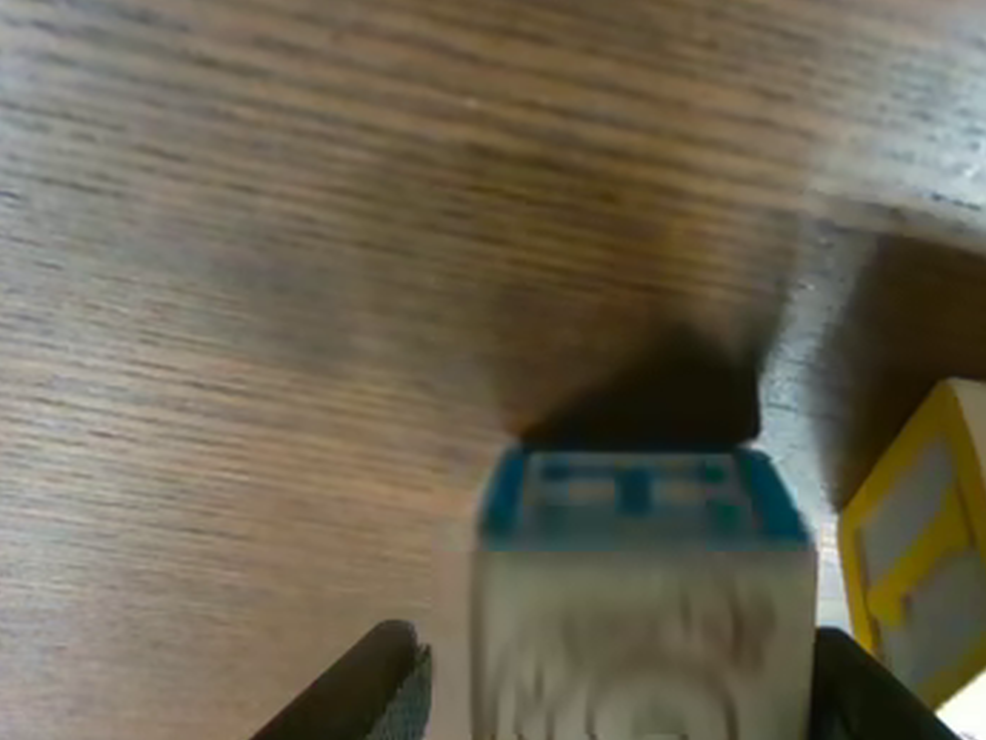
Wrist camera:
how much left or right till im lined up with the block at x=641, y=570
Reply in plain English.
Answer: Roughly 0.3cm right.
